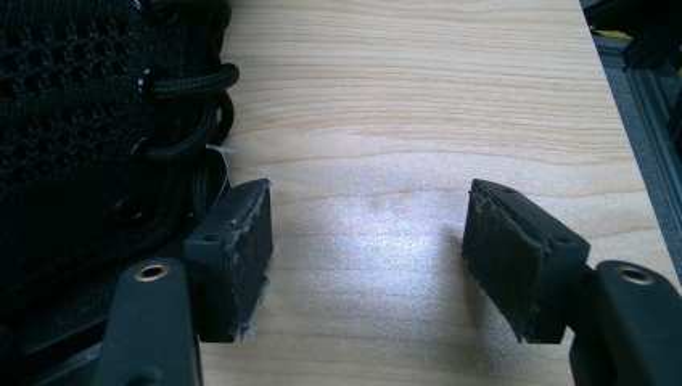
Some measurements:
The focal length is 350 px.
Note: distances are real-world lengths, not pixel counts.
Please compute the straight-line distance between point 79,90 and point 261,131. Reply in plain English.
The segment joining point 79,90 and point 261,131 has a length of 2.6 in.
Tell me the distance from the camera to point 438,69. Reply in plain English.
Relative to the camera, point 438,69 sits at a depth of 5.9 in.
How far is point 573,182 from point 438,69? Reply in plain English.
The actual distance between point 573,182 and point 438,69 is close to 2.7 in.
